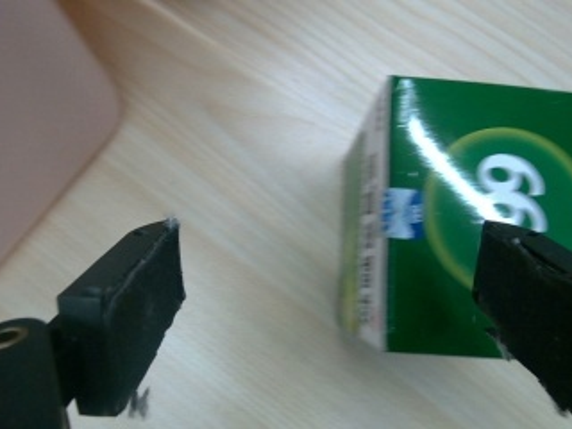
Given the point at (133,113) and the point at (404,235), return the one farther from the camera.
the point at (133,113)

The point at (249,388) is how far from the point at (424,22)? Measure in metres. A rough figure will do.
0.21 m

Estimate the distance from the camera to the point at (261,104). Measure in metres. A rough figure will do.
0.20 m

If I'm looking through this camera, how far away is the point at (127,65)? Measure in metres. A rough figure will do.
0.20 m

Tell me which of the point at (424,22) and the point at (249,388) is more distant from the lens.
the point at (424,22)

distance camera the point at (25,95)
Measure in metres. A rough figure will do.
0.13 m

